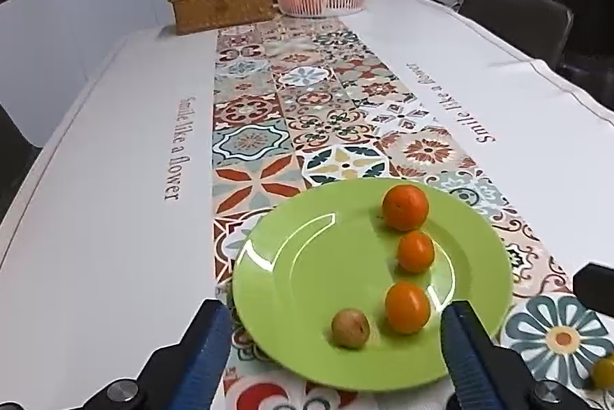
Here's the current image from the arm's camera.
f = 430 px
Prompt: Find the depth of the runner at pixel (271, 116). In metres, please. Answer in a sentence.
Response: From where the picture was taken, the runner at pixel (271, 116) is about 0.586 m away.

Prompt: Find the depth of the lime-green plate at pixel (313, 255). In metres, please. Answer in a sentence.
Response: From where the picture was taken, the lime-green plate at pixel (313, 255) is about 0.363 m away.

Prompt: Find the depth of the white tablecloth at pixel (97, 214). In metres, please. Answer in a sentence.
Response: From where the picture was taken, the white tablecloth at pixel (97, 214) is about 0.436 m away.

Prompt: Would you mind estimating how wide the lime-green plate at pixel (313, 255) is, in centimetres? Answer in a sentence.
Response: In reality, the lime-green plate at pixel (313, 255) is 21.6 cm wide.

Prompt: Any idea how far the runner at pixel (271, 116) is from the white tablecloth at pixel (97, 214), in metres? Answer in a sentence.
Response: The white tablecloth at pixel (97, 214) lies at a distance from the runner at pixel (271, 116) of about 0.271 m.

